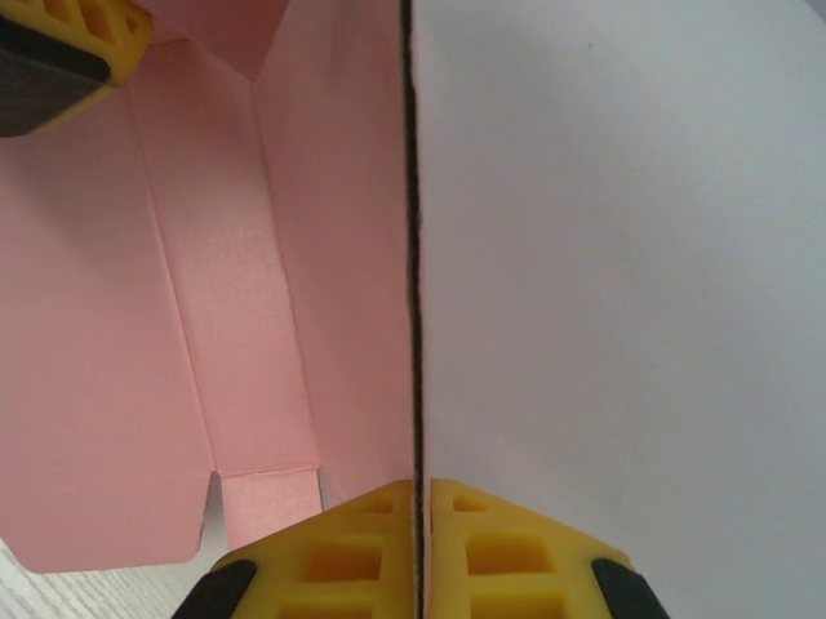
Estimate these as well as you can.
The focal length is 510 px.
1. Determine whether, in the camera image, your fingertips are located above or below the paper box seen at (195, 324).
below
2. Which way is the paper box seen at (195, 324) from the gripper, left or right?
left
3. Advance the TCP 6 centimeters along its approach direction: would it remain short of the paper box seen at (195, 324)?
yes
